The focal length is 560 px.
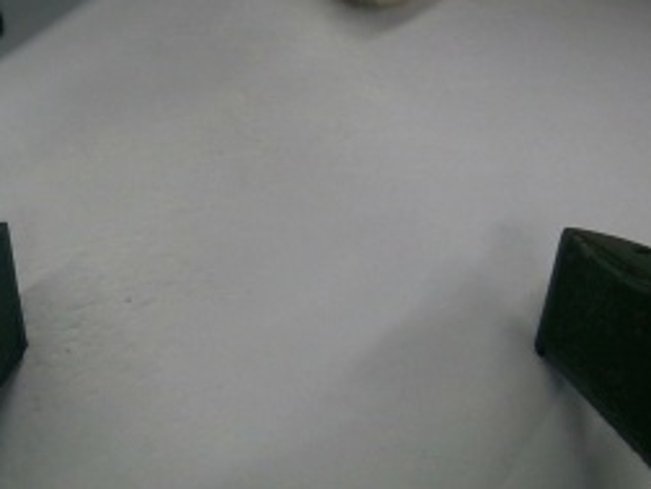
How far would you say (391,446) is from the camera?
9.4 centimetres

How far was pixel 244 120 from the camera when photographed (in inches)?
4.64

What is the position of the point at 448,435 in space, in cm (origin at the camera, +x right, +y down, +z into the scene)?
(2.0, 3.2, 9.6)

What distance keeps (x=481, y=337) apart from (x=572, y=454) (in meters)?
0.023

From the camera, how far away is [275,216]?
109mm

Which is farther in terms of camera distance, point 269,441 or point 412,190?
point 412,190

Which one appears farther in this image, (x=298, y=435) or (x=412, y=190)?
(x=412, y=190)

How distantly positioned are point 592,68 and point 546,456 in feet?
0.292

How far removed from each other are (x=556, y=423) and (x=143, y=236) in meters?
0.080

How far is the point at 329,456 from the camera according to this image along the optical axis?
0.091 metres

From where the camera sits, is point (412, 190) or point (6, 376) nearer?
point (6, 376)

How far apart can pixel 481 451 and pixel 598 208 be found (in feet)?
0.185

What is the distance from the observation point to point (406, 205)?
0.376ft

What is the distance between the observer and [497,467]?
0.313ft

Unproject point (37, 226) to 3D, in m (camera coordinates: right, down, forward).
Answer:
(-0.055, -0.004, 0.100)

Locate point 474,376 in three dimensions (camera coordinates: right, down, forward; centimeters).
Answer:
(2.5, 2.3, 10.1)

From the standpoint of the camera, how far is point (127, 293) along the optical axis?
98 mm

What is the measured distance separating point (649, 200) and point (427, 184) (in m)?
0.046

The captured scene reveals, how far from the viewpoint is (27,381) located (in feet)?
0.289

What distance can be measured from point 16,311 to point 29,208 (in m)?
0.025

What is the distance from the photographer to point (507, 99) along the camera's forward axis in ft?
0.430
